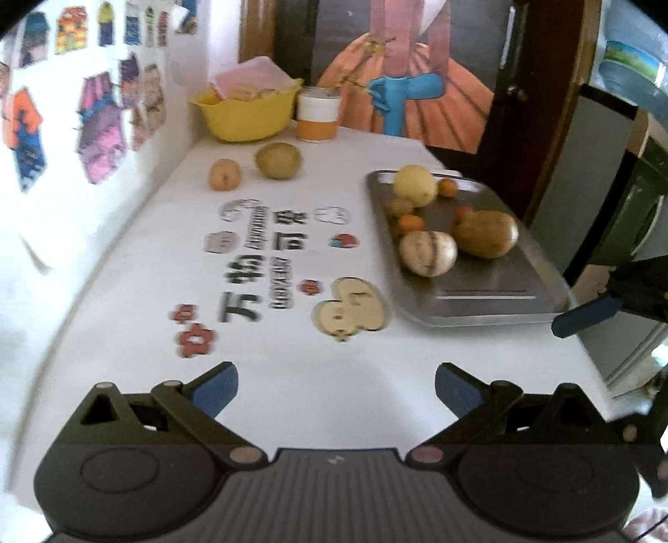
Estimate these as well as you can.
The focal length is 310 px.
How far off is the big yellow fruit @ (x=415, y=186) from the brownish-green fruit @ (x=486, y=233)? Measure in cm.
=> It comes to 11.3 cm.
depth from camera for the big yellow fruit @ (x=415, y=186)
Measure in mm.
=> The depth is 357 mm.
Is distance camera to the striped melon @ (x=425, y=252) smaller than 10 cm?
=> No
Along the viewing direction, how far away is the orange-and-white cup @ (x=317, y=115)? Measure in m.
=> Looks like 0.505 m.
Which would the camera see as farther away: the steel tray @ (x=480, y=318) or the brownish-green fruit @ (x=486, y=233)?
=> That would be the brownish-green fruit.
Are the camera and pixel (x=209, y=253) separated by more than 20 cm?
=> Yes
